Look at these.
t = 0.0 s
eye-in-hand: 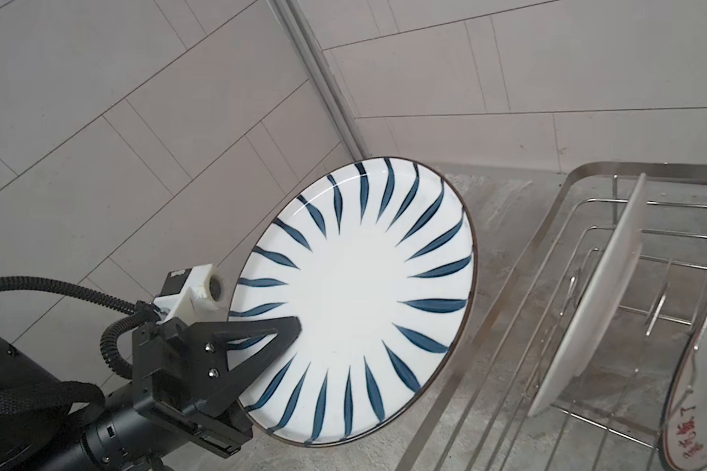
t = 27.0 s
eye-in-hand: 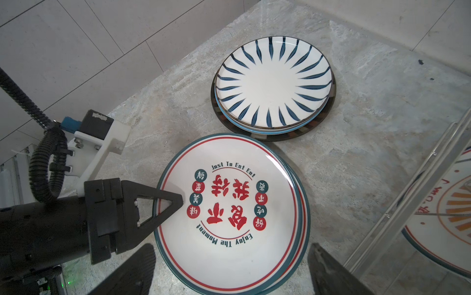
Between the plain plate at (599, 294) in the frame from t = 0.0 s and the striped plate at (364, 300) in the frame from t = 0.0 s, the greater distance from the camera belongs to the striped plate.
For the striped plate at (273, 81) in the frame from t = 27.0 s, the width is 20.2 centimetres.
